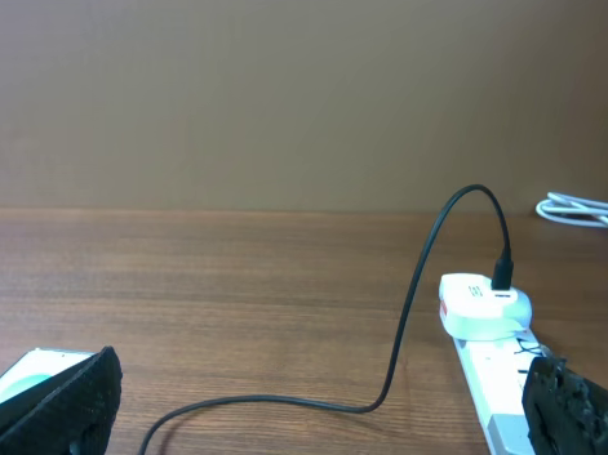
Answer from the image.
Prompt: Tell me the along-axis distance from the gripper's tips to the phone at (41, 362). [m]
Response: Looks like 0.192 m.

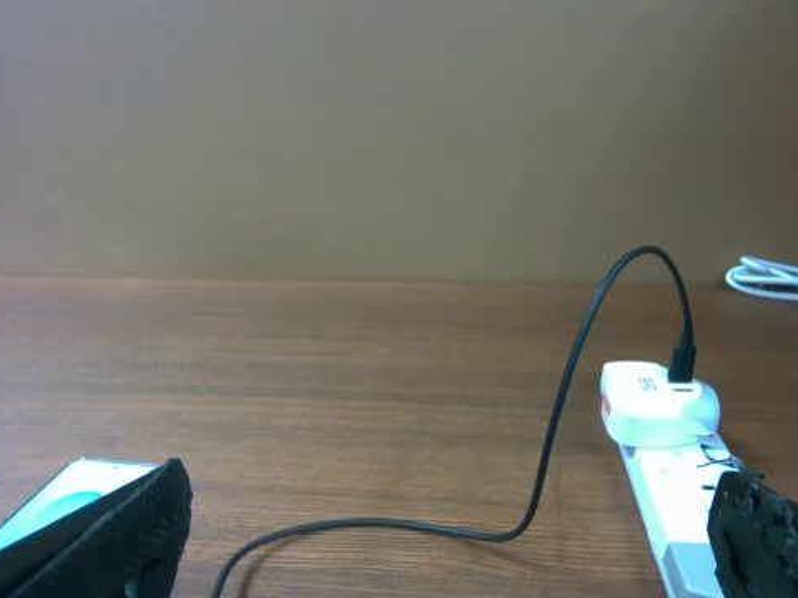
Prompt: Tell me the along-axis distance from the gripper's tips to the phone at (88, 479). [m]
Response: Looks like 0.191 m.

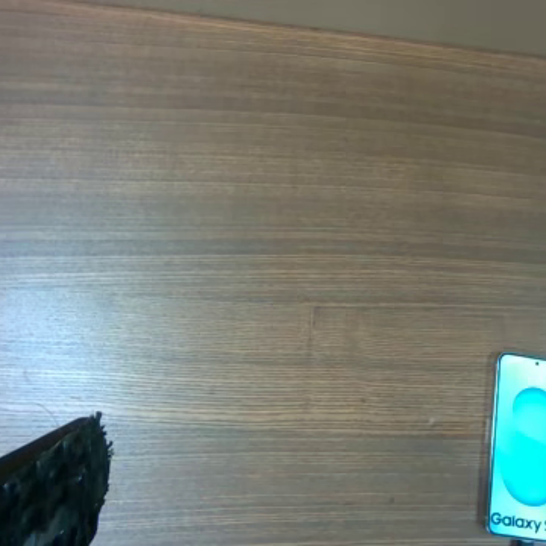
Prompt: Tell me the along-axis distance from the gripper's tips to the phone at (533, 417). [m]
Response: Looks like 0.252 m.

